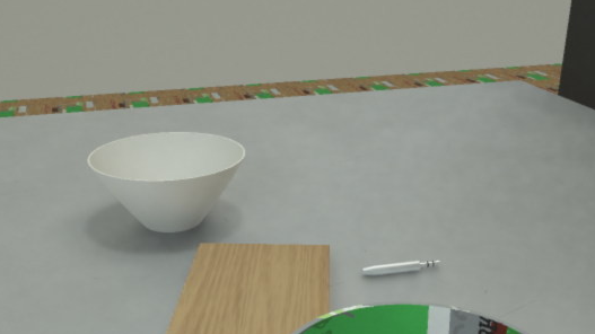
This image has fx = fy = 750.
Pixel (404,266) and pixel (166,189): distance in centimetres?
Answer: roughly 15.5 cm
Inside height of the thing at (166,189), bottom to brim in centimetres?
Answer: roughly 4.6 cm
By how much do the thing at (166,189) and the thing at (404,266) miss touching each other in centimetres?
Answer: roughly 10.9 cm
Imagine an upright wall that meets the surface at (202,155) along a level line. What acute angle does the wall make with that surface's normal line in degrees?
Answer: roughly 58 deg
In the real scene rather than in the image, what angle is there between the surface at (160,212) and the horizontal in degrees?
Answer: roughly 55 deg
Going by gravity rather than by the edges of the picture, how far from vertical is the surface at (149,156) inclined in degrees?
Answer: roughly 32 deg
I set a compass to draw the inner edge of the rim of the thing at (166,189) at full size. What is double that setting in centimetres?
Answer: roughly 10.3 cm
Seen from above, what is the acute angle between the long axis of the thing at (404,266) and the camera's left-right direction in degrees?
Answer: roughly 14 deg
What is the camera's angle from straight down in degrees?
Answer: roughly 71 deg
